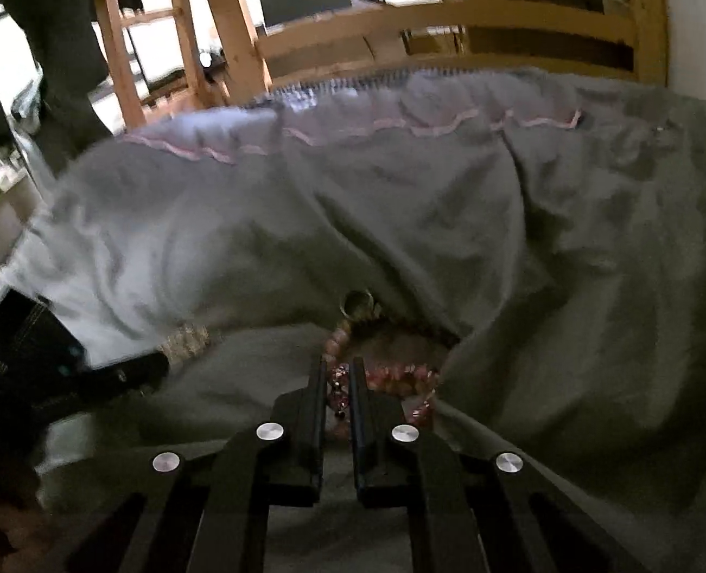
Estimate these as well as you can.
How far into the scene is the spot at pixel (161, 369), counting from the camera?
=> ~17.5 centimetres
How far into the scene is the spot at pixel (500, 21), counting from the camera?
=> ~51.9 centimetres
How far into the scene is the spot at pixel (82, 335), counting from the camera?
=> ~23.8 centimetres
How far into the scene is the spot at pixel (605, 454), counting from the camera?
=> ~9.1 centimetres
How far into the scene is the spot at pixel (348, 445), counting from the camera?
=> ~13.7 centimetres
